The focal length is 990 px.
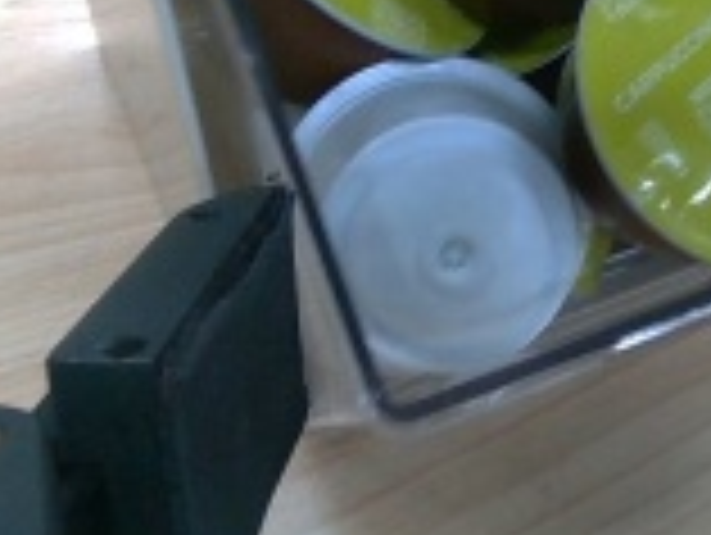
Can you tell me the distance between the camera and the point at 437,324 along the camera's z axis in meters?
0.136

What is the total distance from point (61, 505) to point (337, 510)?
12.7 centimetres

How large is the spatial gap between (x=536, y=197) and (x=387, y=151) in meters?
0.022

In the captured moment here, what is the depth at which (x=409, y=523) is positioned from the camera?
0.624ft

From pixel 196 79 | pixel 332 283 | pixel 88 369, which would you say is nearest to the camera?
pixel 88 369

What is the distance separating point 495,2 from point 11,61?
0.504 feet

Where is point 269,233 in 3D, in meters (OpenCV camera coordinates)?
(-0.008, -0.003, 0.096)

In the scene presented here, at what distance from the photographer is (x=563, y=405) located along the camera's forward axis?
0.671 ft

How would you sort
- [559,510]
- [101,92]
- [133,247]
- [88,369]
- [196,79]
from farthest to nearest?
[101,92], [133,247], [559,510], [196,79], [88,369]

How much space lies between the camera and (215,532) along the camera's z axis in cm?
8.2

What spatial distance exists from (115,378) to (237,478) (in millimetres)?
17

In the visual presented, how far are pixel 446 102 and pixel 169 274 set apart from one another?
0.224 ft

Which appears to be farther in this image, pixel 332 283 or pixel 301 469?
pixel 301 469

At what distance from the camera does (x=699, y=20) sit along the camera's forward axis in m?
0.131

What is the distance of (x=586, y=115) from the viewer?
12.7 cm

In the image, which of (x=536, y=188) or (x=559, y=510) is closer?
(x=536, y=188)

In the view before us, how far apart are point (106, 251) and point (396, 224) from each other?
0.366 ft

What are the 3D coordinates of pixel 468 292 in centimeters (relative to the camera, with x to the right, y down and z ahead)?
(1.6, 0.3, 13.6)

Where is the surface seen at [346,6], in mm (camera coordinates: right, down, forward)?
(-1, -39, 149)

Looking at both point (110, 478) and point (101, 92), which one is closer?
point (110, 478)

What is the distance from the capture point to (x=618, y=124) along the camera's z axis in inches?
4.98

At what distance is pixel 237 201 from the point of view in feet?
0.330

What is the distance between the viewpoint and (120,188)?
24.1cm
